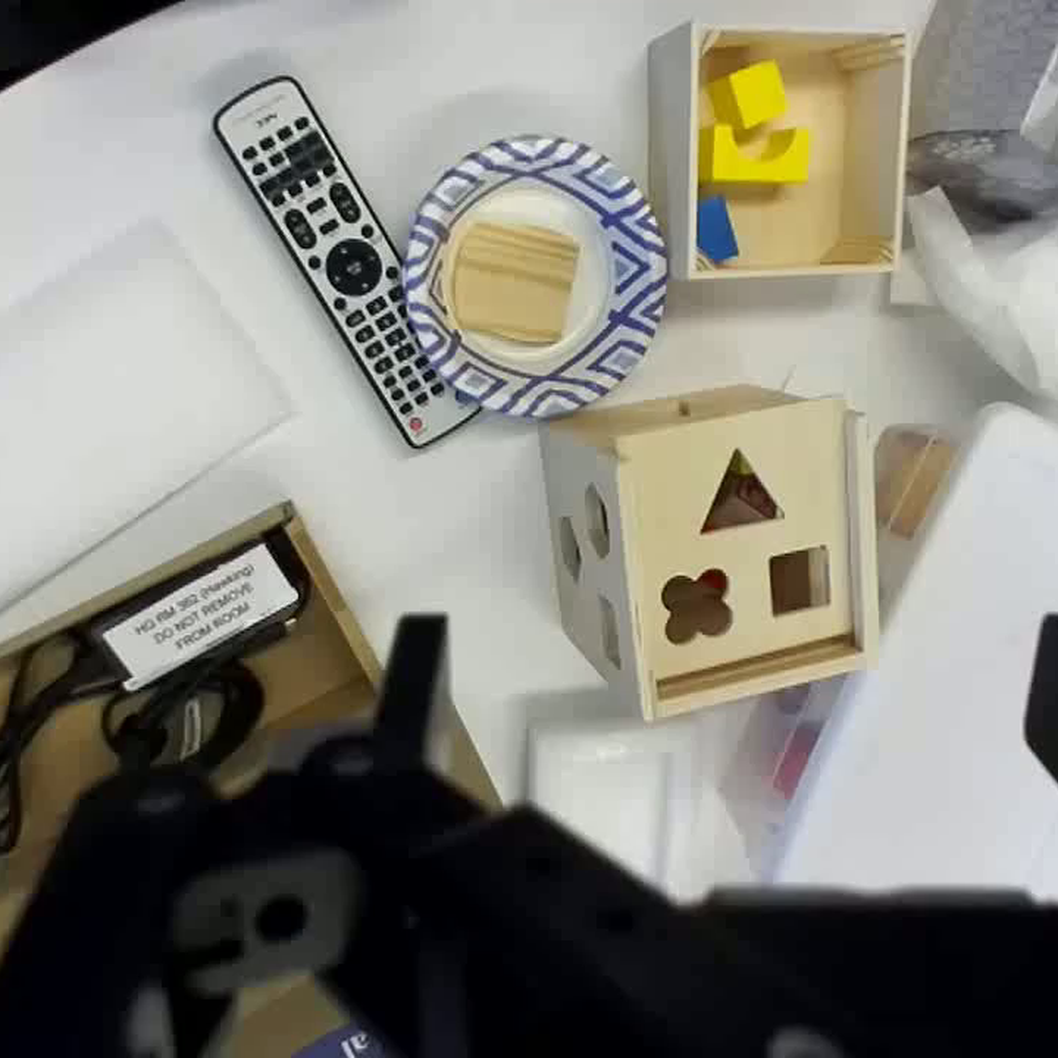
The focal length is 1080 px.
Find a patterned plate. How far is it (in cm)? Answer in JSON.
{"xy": [635, 281], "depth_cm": 61.9}
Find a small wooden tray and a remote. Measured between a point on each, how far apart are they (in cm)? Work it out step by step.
Small wooden tray: pixel (675, 162), depth: about 59.8 cm
Remote: pixel (291, 191), depth: about 56.5 cm
Gap across the image: about 20.7 cm
Depth gap = 59.8 - 56.5 = 3.3 cm
Straight-line distance = sqrt(gap across the image^2 + depth gap^2) = sqrt(20.7^2 + 3.3^2) = 21.0 cm
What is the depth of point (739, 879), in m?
0.76
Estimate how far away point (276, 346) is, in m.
0.60
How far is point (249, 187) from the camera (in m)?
0.56
